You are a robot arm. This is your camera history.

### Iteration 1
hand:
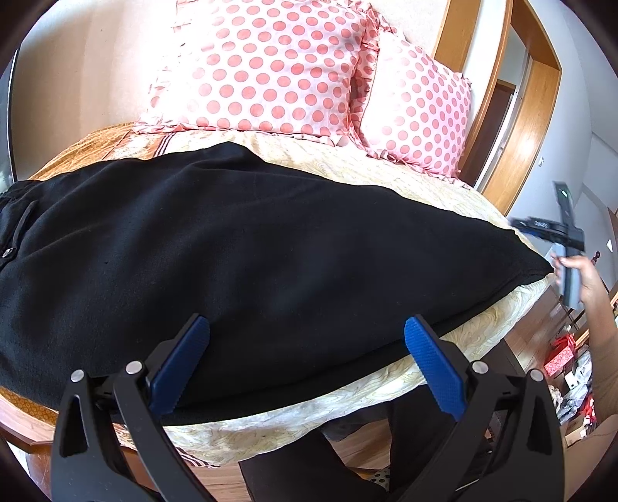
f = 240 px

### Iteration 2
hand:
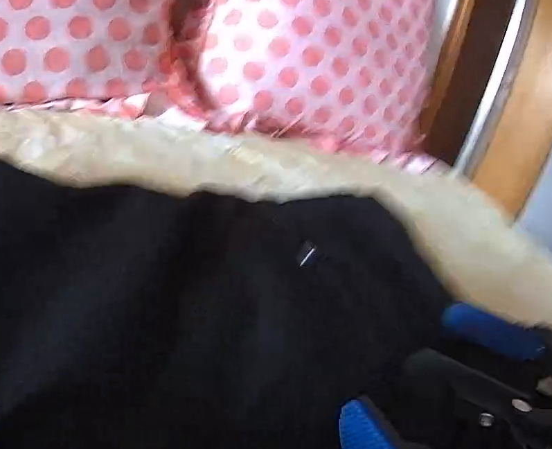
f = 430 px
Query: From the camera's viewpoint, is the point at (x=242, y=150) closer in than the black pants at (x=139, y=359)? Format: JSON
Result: {"result": false}
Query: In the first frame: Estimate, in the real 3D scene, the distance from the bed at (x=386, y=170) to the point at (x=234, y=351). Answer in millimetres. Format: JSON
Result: {"result_mm": 469}
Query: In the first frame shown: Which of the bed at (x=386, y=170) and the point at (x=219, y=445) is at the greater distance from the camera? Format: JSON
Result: {"result": "bed at (x=386, y=170)"}
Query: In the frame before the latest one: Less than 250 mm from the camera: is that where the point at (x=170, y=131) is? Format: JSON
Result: {"result": false}
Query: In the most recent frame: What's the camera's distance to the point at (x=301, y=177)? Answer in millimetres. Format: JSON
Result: {"result_mm": 425}
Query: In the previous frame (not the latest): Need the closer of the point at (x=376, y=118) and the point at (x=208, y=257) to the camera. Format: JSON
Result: {"result": "point at (x=208, y=257)"}
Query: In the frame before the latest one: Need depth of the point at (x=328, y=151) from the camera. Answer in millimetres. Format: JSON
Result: {"result_mm": 436}
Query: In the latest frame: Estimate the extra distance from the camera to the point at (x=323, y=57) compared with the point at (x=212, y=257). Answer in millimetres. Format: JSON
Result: {"result_mm": 332}
